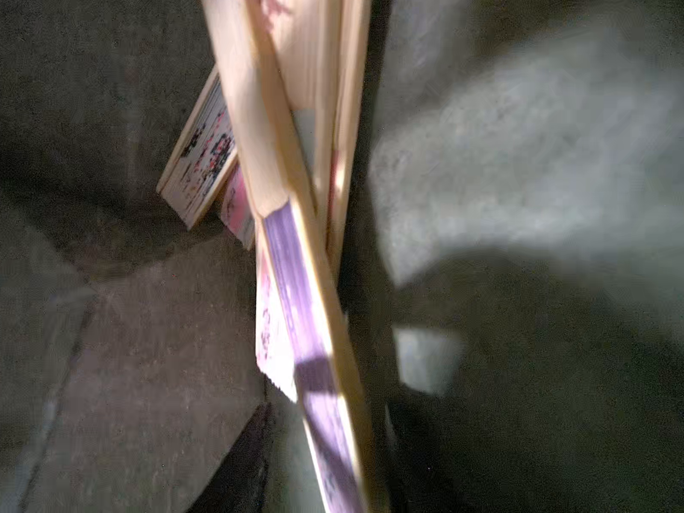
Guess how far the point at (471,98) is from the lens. About 6.6 centimetres from the camera.
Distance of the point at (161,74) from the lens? It's about 15.1 centimetres away.
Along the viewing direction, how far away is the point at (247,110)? Somewhere near 9.3 centimetres.
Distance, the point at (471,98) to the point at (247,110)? It's about 6.7 centimetres.
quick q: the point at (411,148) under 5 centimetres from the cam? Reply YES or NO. NO
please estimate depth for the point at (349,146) It's roughly 8.5 centimetres from the lens.
